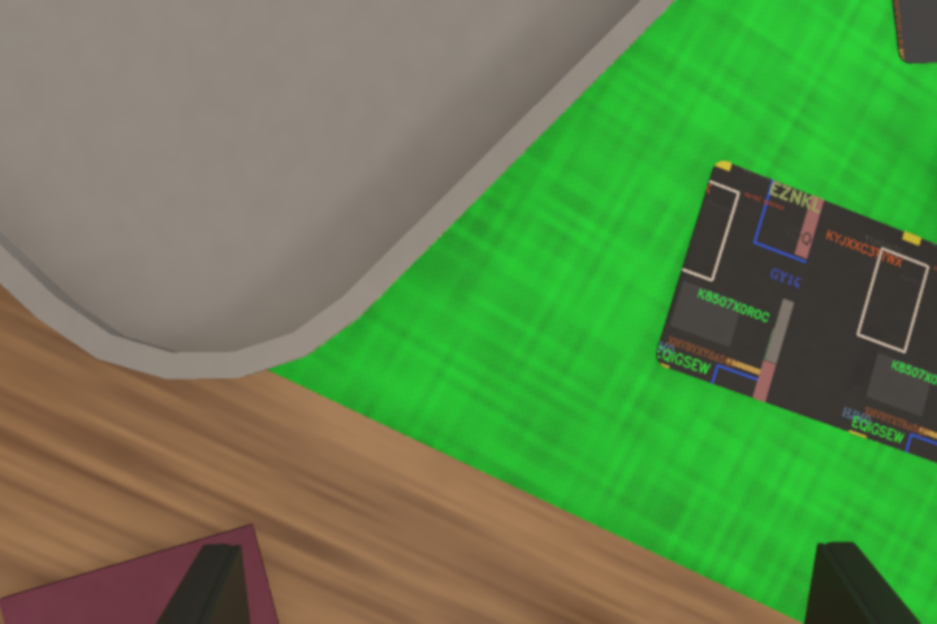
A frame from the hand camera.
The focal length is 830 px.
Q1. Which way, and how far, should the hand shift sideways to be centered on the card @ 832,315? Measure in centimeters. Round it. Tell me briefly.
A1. Estimate: 8 cm right.

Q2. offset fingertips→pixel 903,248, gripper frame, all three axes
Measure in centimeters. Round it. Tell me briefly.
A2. About 10 cm right, 4 cm up and 8 cm forward.

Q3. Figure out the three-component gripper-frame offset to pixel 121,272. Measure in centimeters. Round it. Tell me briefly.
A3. Move 9 cm left, 5 cm up and 4 cm forward.

